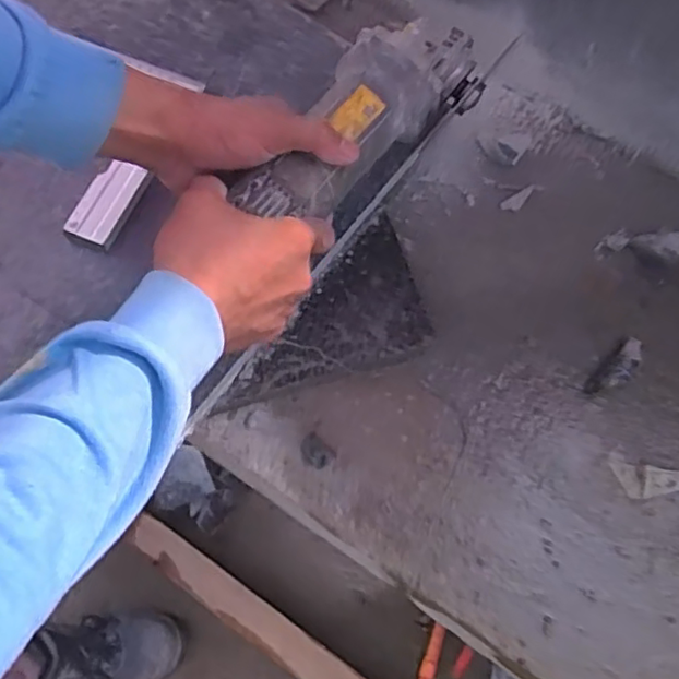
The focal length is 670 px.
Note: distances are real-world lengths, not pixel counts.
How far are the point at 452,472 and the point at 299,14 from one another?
0.422 meters

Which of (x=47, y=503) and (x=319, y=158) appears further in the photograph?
(x=319, y=158)

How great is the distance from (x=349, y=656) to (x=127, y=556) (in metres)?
0.405

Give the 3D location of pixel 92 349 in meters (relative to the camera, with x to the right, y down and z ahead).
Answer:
(-0.119, 0.005, 0.324)

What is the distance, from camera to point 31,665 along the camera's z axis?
91.0 cm

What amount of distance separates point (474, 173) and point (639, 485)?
29.4 centimetres

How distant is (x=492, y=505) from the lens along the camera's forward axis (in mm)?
497

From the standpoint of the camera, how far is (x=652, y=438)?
20.55 inches

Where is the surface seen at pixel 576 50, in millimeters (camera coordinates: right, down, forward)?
(200, -243, 567)

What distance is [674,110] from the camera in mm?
559

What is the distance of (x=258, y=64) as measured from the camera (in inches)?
22.85

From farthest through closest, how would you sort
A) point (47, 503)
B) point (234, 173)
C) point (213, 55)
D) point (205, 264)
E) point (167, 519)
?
1. point (167, 519)
2. point (213, 55)
3. point (234, 173)
4. point (205, 264)
5. point (47, 503)

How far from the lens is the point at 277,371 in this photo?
0.503 meters

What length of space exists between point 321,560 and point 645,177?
2.692 feet

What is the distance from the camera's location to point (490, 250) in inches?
22.73

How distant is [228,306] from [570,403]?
0.295 m

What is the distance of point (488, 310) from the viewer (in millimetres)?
559

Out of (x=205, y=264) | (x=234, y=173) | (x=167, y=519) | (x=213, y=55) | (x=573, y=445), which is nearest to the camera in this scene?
(x=205, y=264)

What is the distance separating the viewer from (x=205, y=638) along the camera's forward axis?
1.103 metres

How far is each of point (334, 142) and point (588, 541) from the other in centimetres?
33.5

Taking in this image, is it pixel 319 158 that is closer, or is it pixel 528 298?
pixel 319 158

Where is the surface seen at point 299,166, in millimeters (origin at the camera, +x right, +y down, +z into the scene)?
(-26, -112, 436)

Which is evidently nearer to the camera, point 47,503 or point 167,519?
point 47,503
